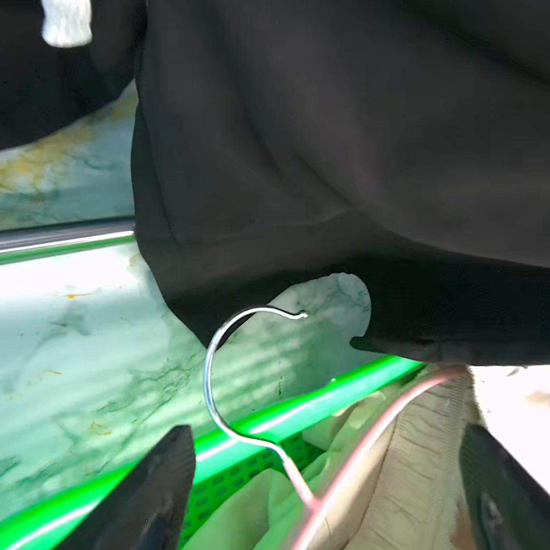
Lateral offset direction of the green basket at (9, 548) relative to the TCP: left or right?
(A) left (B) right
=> A
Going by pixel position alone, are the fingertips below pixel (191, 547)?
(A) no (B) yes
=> A
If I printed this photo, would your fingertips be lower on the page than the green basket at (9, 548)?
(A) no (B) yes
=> A
